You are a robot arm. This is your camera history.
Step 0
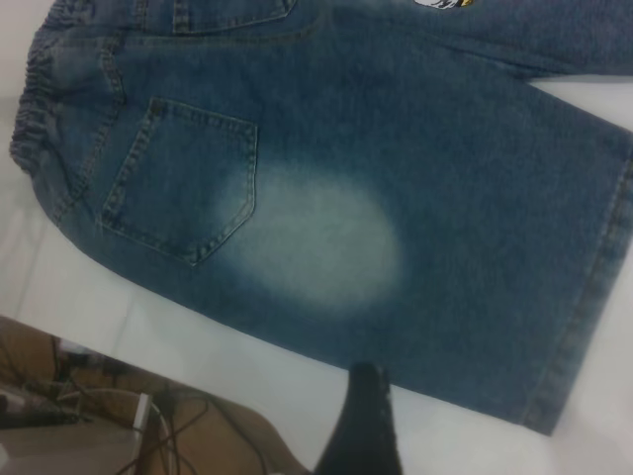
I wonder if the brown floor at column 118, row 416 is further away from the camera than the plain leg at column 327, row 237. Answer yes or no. yes
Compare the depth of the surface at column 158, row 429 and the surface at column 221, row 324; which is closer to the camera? the surface at column 221, row 324
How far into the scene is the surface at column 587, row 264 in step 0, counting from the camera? 16.4 in
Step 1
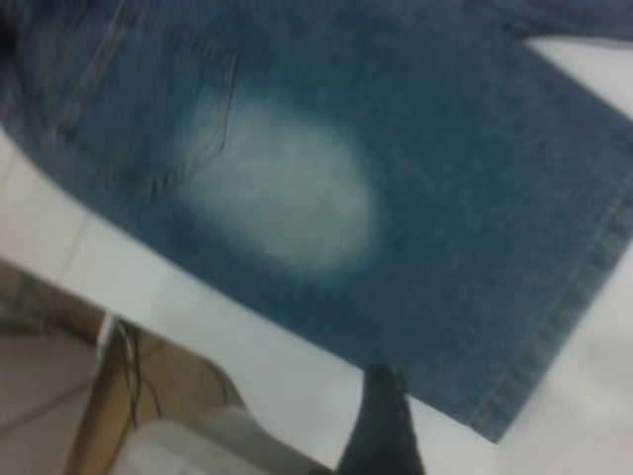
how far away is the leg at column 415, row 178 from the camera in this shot 15.7 in
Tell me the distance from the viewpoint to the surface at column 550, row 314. 14.4 in
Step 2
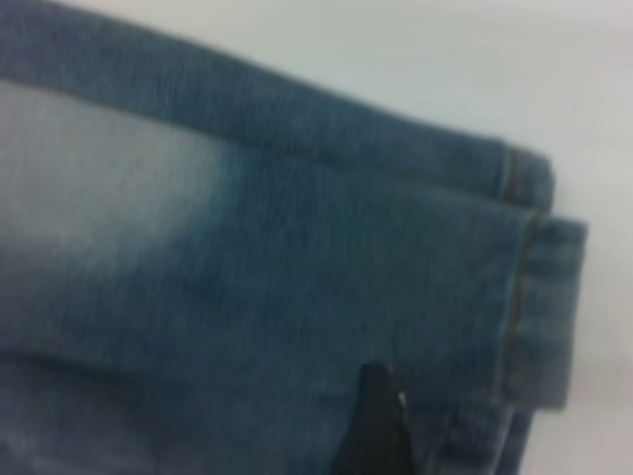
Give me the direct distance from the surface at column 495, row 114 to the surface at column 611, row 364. 4.9 in
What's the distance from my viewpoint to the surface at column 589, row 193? 11.1 in
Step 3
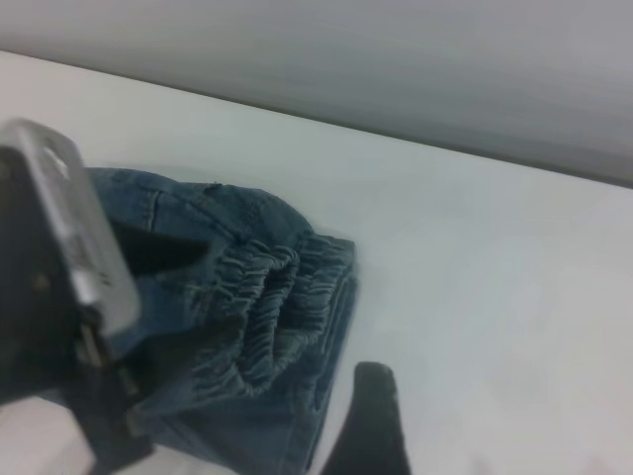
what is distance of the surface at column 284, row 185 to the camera 23.4 in
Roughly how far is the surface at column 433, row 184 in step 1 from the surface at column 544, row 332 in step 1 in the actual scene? 4.5 in
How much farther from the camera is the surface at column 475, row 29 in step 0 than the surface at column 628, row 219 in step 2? 7.8 in
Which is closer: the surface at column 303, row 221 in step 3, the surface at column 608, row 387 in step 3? the surface at column 608, row 387 in step 3
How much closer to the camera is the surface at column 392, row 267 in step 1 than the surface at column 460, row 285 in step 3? 4.5 in
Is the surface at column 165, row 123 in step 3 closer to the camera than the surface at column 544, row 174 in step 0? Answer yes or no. no
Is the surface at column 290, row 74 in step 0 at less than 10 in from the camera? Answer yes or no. no
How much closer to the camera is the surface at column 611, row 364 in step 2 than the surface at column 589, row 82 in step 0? 7.2 in
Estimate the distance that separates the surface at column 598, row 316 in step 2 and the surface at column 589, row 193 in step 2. 2.3 in
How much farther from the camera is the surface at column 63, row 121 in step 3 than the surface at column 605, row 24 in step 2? 15.2 in
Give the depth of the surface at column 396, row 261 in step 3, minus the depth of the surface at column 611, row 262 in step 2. 10.3 in
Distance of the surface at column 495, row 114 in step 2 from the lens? 11.5 in
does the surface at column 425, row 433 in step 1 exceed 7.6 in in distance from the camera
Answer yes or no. yes
